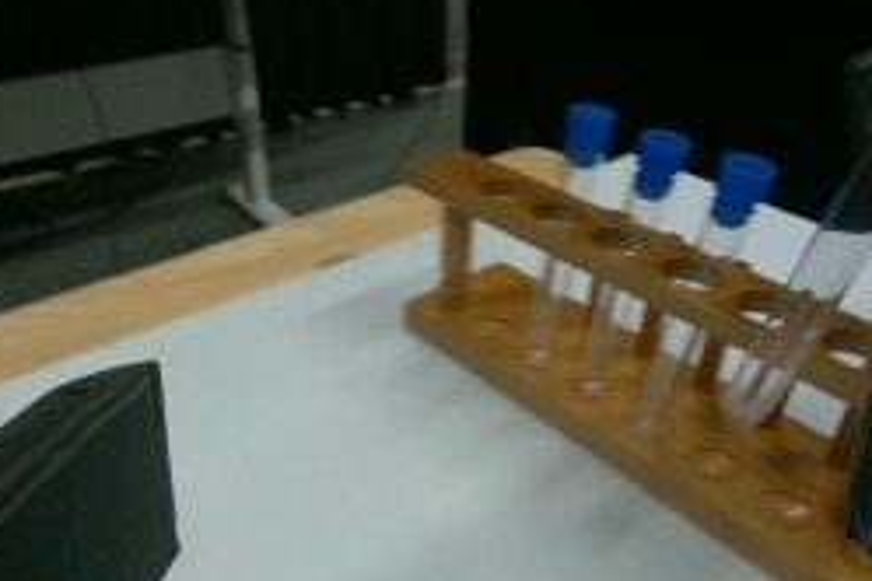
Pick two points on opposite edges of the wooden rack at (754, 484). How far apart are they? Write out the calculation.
Actual span ≈ 9.0 cm
Edge pixels: (608, 460), (742, 263)
Span in the image = √((742 - 608)² + (460 - 263)²) = 238 px
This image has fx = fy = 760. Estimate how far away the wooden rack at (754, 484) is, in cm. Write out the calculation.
Distance = focal length × actual span / span in the image = 760 × 9.0 / 238 = 28.7 cm
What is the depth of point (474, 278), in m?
0.39
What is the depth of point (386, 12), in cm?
231.4
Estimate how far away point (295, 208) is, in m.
1.88
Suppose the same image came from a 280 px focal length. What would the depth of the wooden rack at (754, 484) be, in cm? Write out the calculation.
Distance = focal length × actual span / span in the image = 280 × 9.0 / 238 = 10.6 cm
